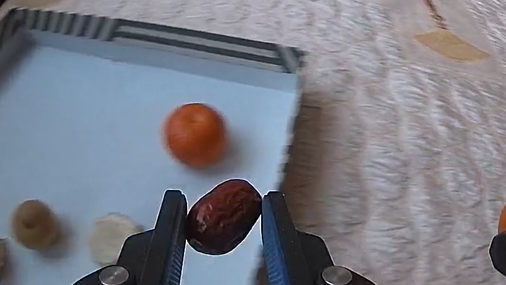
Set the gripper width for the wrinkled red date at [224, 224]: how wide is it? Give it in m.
about 0.019 m

